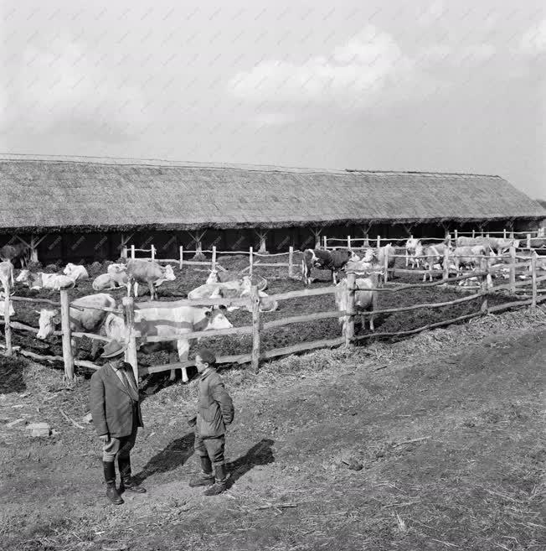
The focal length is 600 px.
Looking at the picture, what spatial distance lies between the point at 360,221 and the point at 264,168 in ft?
21.6

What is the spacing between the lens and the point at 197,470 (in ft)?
20.3

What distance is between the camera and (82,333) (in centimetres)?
921

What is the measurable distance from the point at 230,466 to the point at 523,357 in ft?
19.7

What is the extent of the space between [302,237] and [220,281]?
40.5ft

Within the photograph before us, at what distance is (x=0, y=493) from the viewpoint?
582 centimetres

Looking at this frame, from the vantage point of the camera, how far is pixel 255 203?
2892 cm

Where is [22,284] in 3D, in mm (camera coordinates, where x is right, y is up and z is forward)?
(-8076, -297, 19328)

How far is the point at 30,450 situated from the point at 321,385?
3905mm

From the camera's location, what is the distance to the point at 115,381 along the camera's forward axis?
19.0 feet

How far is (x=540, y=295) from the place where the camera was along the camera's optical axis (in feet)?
46.7

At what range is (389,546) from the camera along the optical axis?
449 cm

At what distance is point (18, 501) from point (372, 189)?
30.1 m

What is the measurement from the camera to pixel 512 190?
1591 inches

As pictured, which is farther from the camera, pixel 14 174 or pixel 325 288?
pixel 14 174

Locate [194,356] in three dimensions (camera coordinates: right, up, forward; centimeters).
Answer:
(-124, -128, 953)

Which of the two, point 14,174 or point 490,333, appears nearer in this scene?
point 490,333

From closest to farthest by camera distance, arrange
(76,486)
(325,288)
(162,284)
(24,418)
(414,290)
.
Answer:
(76,486) → (24,418) → (325,288) → (414,290) → (162,284)

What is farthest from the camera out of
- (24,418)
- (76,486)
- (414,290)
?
(414,290)

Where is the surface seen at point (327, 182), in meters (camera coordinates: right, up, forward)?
(3.04, 5.15, 33.25)

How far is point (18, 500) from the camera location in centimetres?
564

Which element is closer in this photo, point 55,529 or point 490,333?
point 55,529

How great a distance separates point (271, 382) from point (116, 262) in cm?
1680
